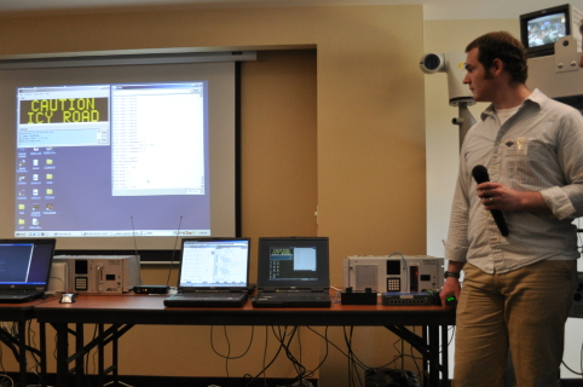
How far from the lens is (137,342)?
3.82m

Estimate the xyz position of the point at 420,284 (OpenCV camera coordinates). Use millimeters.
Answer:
(699, 497, 2723)

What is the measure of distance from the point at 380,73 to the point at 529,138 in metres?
1.87

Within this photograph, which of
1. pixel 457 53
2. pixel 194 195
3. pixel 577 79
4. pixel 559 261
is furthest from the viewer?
pixel 194 195

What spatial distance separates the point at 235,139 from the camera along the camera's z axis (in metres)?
3.80

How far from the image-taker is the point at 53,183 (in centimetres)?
384

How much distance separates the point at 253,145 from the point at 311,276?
147 cm

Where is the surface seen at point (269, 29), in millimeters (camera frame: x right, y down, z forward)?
(-162, -1173, 3621)

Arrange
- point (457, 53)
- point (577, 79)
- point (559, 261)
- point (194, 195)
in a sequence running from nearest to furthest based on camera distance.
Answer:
point (559, 261) < point (577, 79) < point (457, 53) < point (194, 195)

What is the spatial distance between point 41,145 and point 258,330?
7.22ft

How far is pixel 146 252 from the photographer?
12.5 ft

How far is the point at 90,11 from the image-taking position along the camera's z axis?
12.1 feet

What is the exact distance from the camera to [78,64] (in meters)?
3.83

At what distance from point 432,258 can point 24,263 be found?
7.82 ft

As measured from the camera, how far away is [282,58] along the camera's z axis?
12.8ft

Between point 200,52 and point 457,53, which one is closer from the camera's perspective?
point 457,53

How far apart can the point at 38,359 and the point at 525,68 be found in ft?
12.5

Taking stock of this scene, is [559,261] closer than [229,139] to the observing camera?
Yes

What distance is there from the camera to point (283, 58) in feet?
12.8

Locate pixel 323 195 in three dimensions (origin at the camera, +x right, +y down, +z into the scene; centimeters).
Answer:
(22, 1, 352)

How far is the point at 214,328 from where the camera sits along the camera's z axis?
150 inches

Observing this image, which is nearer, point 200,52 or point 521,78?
point 521,78

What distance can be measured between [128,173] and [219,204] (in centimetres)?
73
